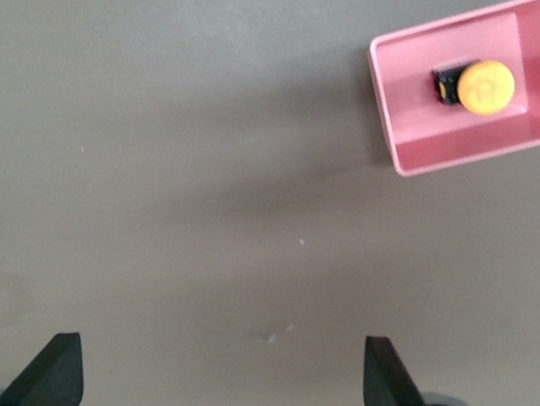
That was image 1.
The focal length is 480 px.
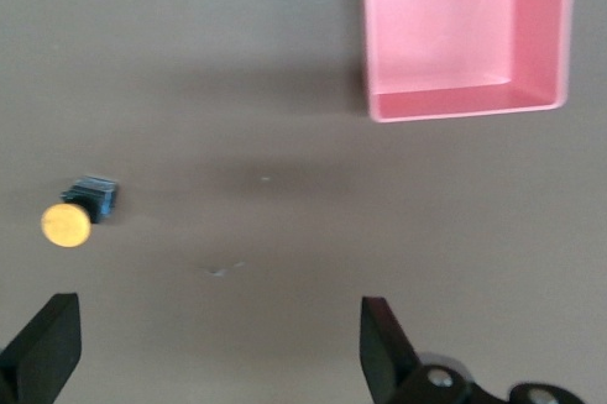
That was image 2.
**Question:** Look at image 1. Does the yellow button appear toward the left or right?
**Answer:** right

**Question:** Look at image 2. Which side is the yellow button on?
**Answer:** left

